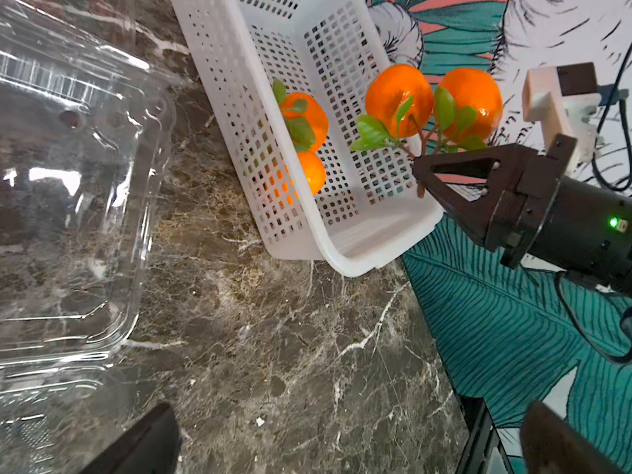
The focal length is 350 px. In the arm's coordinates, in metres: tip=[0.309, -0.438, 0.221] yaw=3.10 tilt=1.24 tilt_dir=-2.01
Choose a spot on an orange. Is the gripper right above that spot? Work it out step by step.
Orange: at (402, 83)
Where the gripper would land: (86, 449)
Offset right in the image ≈ 0.083 m
Offset up in the image ≈ 0.235 m
Image right, in the arm's axes = (cos(yaw), sin(yaw)) = (cos(3.10), sin(3.10)) = (-0.999, 0.042)
Image up, in the arm's axes = (-sin(yaw), cos(yaw)) = (-0.042, -0.999)
Move = offset right * image right + offset up * image up = 0.083 * (-0.999, 0.042) + 0.235 * (-0.042, -0.999) = (-0.093, -0.231) m
Target = tip + move = (0.309, -0.438) + (-0.093, -0.231) = (0.216, -0.669) m
Length of the move = sqrt((-0.093)^2 + (-0.231)^2) = 0.249 m
Lined up (within 0.02 m)? 0.249 >= 0.02, so no
